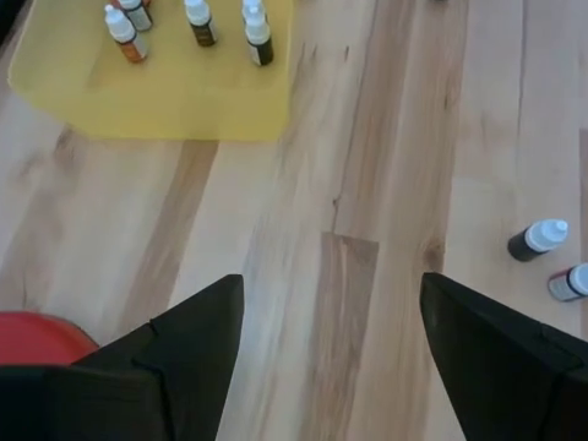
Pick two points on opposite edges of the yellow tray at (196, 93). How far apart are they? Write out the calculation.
Actual span ≈ 20.0 cm
Edges: (10, 70), (288, 70)
Span in pixels = 288 − 10 = 278 px
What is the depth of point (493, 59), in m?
0.31
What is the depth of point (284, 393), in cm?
24.3
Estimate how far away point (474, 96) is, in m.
0.30
